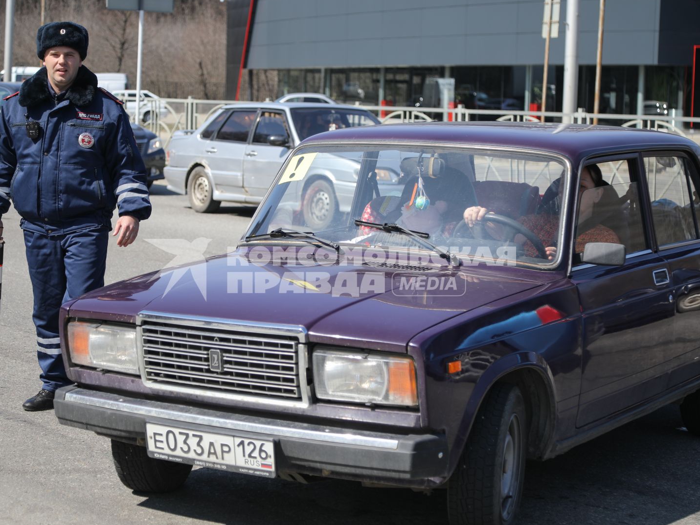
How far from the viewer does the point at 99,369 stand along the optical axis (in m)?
4.13

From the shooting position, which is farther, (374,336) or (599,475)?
(599,475)

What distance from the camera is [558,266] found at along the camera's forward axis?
14.5 ft

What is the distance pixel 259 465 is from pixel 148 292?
969 millimetres

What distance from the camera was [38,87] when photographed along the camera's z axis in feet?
17.6

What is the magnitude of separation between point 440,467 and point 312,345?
23.8 inches

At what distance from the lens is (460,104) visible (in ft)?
138

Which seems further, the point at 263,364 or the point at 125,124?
the point at 125,124

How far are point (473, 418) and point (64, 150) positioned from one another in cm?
280

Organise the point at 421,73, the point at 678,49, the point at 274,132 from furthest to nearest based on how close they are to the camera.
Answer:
the point at 421,73 → the point at 678,49 → the point at 274,132

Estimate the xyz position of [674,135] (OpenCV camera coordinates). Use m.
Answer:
(1.76, -0.69, 5.68)

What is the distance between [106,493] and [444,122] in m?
2.45

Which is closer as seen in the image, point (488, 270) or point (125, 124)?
point (488, 270)

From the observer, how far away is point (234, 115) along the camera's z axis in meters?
15.3

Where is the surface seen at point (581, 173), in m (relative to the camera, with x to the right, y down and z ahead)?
(1.04, -0.40, 4.71)

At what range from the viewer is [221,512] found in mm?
4329

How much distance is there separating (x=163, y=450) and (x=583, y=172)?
2.27 meters

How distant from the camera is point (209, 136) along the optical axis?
15.5 m

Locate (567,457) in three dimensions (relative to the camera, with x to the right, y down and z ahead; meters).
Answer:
(1.11, 1.00, 5.32)

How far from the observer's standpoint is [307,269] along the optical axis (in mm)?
4431

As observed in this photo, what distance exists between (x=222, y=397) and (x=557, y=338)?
134cm

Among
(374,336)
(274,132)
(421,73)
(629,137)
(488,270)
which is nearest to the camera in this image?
(374,336)

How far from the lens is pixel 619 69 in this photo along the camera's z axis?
3928 centimetres
